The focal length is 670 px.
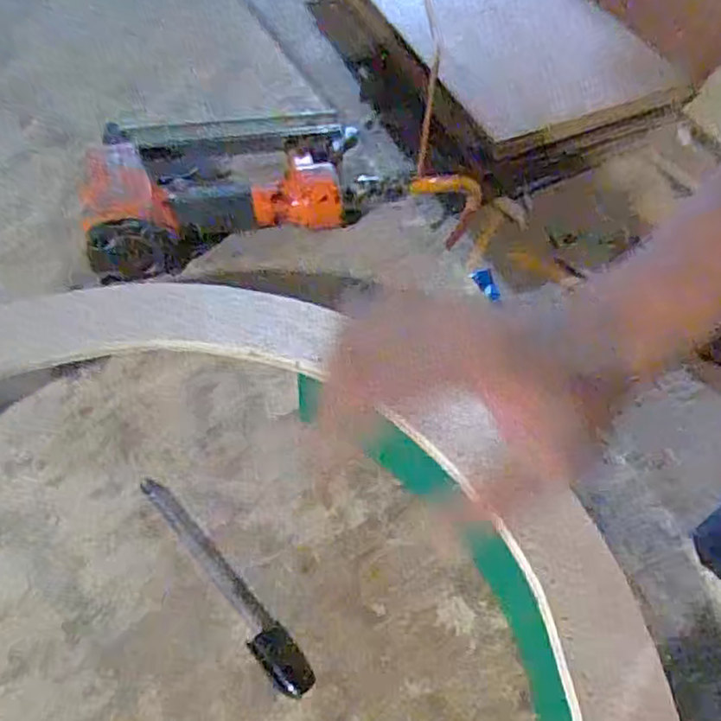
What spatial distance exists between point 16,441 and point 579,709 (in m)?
0.357

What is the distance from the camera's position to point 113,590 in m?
0.379

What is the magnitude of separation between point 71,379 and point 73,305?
65 millimetres

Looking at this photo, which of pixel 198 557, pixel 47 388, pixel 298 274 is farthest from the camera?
pixel 298 274

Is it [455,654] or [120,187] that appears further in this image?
[120,187]

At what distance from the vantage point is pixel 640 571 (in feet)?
1.327

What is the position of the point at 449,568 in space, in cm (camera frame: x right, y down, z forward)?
(5.3, 12.4, 39.9)

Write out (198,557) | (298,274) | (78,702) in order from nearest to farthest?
(78,702) < (198,557) < (298,274)

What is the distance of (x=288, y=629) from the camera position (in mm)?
370

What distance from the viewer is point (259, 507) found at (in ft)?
1.359

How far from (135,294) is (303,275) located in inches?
5.99

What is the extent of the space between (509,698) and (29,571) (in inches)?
10.92

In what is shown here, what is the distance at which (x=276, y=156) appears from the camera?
0.579 meters

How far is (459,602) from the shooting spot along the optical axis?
386mm

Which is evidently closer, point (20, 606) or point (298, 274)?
point (20, 606)

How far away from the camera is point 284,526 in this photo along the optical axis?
0.409 m

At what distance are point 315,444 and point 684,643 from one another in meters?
0.246

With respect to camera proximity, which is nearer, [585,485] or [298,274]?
[585,485]

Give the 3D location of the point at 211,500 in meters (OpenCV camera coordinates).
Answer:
(-0.092, 0.087, 0.414)

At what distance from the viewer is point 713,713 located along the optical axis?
0.362m

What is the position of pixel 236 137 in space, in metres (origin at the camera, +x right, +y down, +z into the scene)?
(-0.107, -0.194, 0.579)

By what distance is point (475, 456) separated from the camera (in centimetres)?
36.4

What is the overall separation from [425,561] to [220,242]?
291 millimetres
